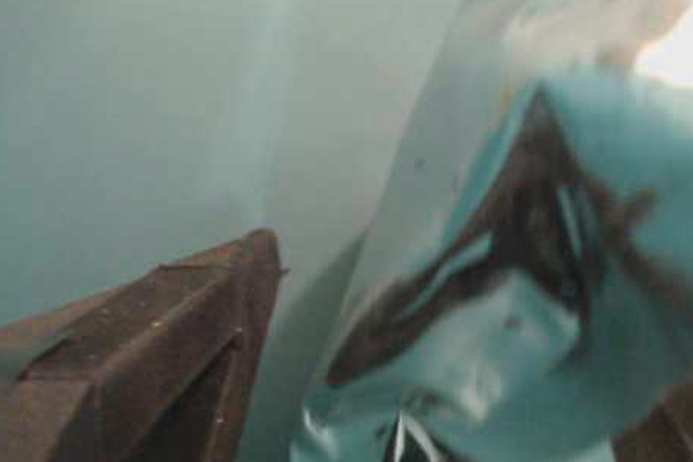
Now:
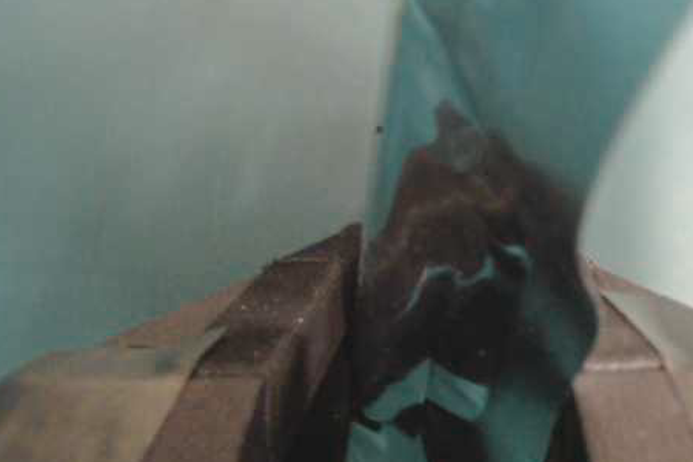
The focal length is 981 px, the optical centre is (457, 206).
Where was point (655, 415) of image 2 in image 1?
moved
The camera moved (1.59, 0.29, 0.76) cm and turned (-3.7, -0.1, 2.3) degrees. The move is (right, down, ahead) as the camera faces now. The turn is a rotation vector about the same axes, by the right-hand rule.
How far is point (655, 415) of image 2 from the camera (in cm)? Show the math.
Match in image 1: it moved, so can't triangulate
Depth by eye: about 7.9 cm
